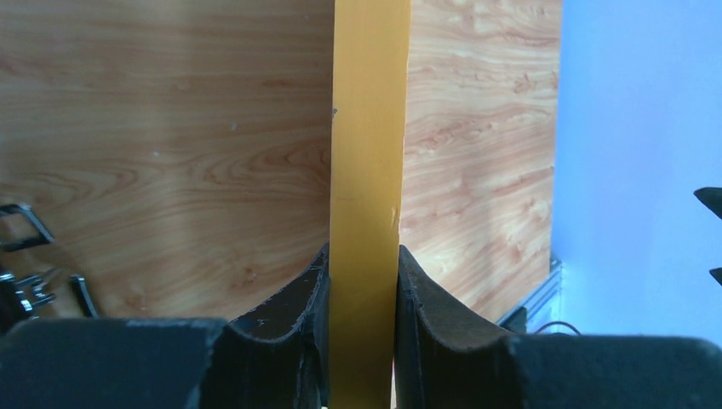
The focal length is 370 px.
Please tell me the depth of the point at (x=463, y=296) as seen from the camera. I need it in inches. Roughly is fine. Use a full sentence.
From where the picture was taken, the point at (x=463, y=296) is about 24 in away.
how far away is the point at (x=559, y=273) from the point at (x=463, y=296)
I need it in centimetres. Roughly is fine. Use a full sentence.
Measured in 3D, the distance from the point at (x=463, y=296) to the point at (x=559, y=273) is 43 cm.
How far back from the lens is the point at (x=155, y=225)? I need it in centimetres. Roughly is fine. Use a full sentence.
Measured from the camera, the point at (x=155, y=225) is 28 cm away.
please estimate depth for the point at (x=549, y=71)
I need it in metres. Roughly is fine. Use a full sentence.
Measured from the camera, the point at (x=549, y=71) is 0.70 m away.
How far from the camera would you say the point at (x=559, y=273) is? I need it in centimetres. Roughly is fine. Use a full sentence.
Seen from the camera, the point at (x=559, y=273) lies at a depth of 90 cm.
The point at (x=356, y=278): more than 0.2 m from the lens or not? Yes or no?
No
